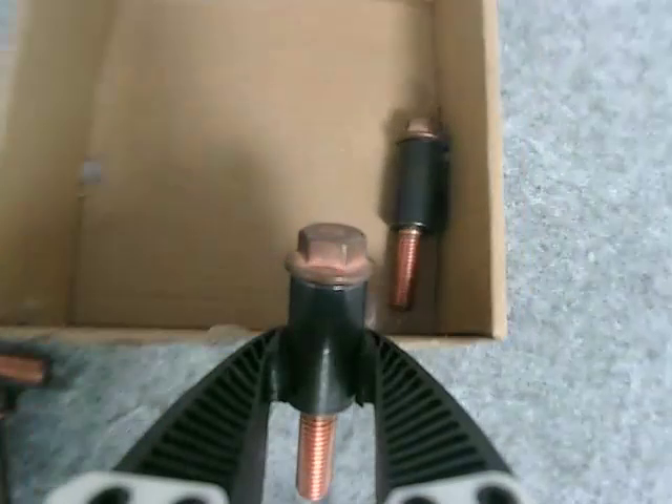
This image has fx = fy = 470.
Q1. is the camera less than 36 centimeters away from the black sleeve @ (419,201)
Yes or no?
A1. Yes.

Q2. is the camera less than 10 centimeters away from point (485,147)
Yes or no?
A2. No.

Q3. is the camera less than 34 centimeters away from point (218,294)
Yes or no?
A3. Yes.

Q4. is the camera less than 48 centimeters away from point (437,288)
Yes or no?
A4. Yes.

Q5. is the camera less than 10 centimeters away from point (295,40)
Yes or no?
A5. No.

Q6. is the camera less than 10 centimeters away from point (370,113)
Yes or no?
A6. No.

